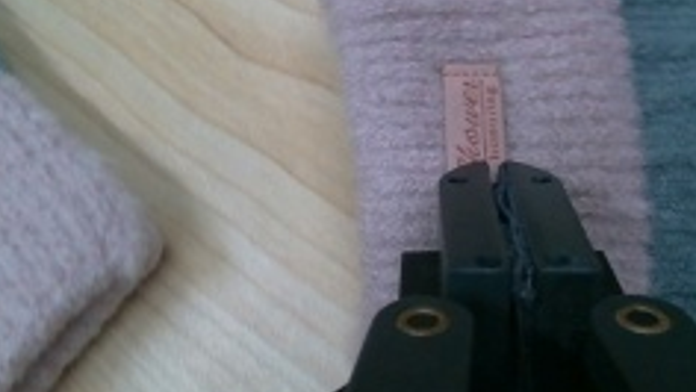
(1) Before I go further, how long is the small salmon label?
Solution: 1.6 centimetres.
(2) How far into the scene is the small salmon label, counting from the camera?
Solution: 10.6 centimetres.
